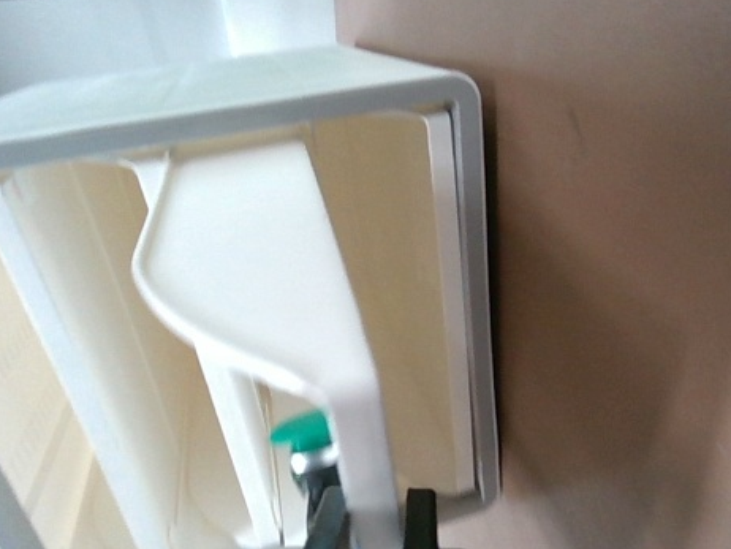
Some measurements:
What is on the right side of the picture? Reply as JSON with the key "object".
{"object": "plain brownish-pink surface"}

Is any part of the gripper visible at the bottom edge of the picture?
Yes, dark gripper tips can be seen there.

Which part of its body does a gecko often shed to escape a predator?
Its tail

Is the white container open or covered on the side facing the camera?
Open

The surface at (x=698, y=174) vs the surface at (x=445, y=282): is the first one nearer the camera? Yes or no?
yes

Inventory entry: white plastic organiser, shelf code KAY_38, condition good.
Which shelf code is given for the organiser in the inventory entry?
KAY_38

